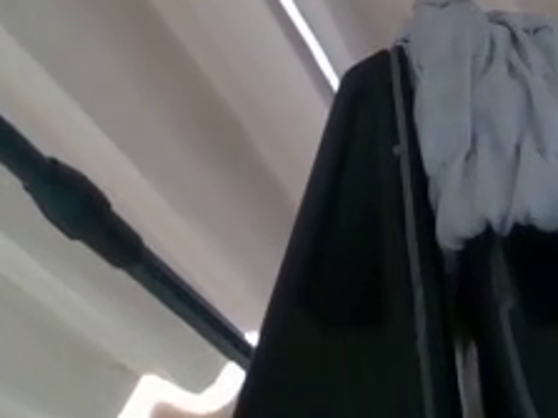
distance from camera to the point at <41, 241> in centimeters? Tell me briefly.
Close to 94.7 centimeters.
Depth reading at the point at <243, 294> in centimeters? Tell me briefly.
107.6 centimeters from the camera.
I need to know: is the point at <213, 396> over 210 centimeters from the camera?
No.
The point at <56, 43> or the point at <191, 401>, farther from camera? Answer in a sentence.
The point at <191, 401> is the farther one.
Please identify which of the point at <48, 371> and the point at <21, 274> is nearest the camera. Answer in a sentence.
The point at <21, 274> is nearer.
